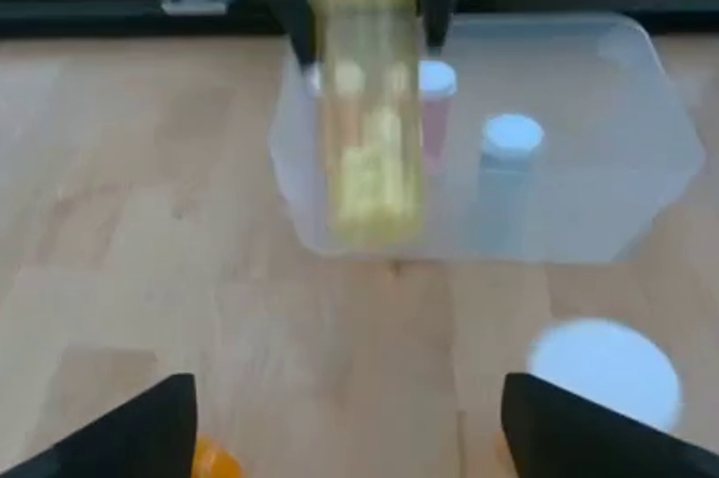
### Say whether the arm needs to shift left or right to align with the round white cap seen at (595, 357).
right

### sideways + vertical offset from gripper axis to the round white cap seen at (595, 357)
right: 0.085 m; down: 0.025 m

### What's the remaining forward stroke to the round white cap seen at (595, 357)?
~0.073 m

